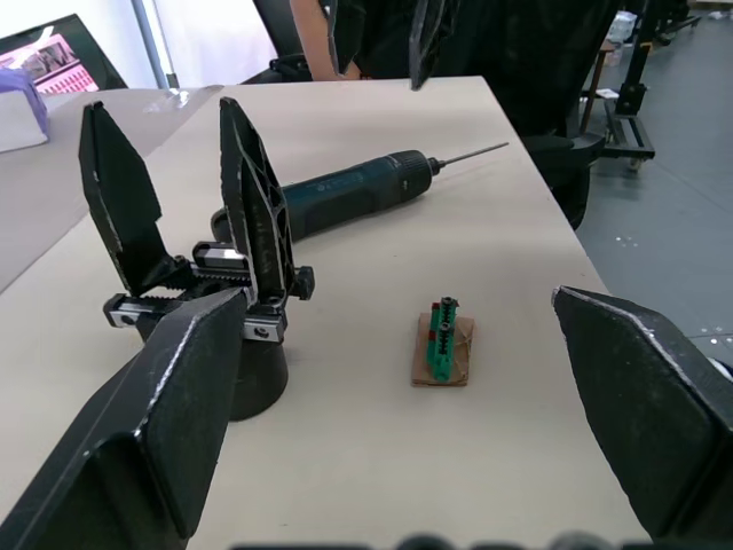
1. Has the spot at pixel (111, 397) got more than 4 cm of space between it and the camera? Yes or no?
yes
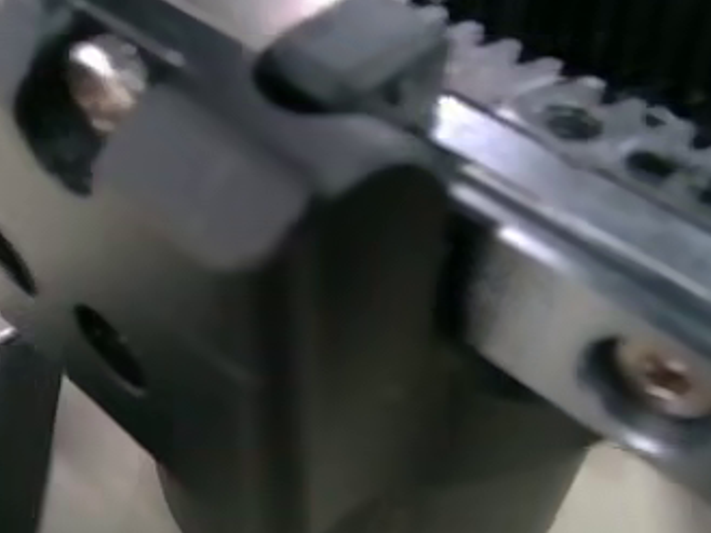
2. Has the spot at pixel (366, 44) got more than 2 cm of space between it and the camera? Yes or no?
yes
